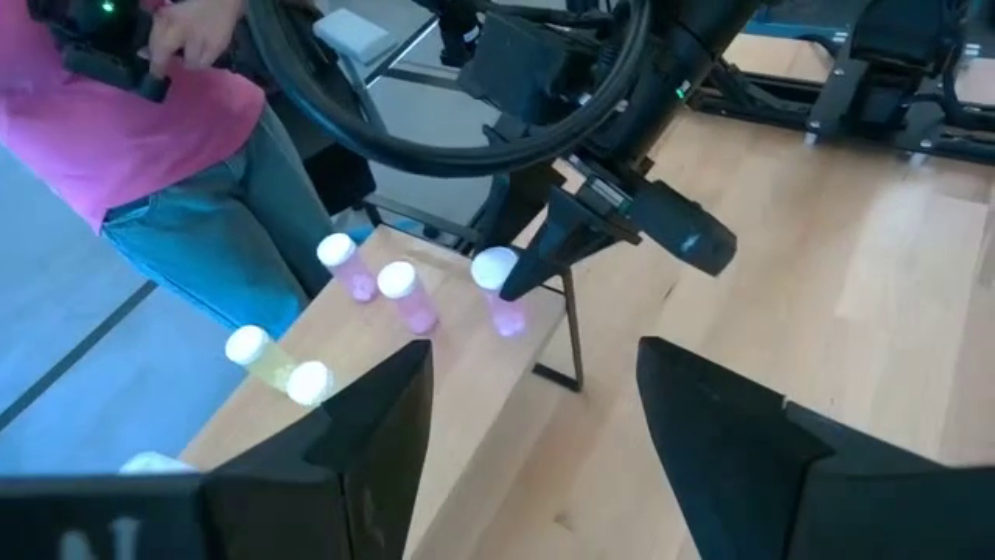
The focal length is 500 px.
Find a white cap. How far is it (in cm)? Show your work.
Pixel: (495, 262)
Edges: (480, 285), (503, 248)
Apparent span = √((503 − 480)² + (285 − 248)²) = 44 px
Actual span ≈ 2.5 cm
Depth = focal length × actual span / apparent span = 500 × 2.5 / 44 = 28.4 cm
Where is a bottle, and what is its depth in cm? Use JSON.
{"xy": [339, 257], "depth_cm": 37.1}
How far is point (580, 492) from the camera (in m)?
0.43
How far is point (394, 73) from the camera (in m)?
2.50
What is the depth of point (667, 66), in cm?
23.2
